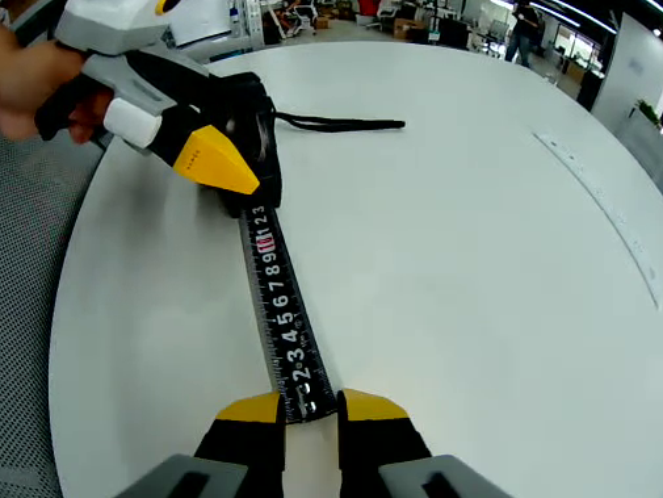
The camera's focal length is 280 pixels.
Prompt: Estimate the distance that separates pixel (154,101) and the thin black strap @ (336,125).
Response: Around 175 millimeters

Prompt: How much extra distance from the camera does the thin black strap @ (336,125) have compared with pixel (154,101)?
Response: Around 139 millimeters

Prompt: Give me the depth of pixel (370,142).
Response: Around 242 millimeters

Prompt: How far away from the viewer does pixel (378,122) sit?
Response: Around 252 millimeters

